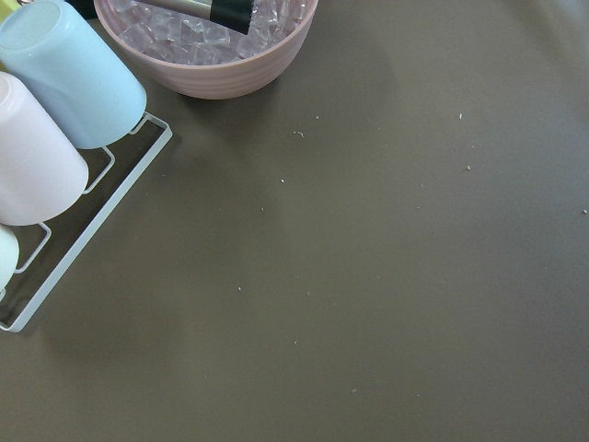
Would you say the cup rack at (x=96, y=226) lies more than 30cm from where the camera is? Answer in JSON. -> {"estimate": true}
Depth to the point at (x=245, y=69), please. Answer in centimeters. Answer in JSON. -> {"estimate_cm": 35.5}
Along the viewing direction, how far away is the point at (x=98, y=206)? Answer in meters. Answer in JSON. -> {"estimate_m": 0.397}
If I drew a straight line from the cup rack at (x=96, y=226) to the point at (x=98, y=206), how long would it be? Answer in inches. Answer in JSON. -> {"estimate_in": 0.8}
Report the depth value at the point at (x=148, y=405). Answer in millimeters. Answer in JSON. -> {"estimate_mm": 338}
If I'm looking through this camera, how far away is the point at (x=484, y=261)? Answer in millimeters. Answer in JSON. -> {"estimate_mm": 384}
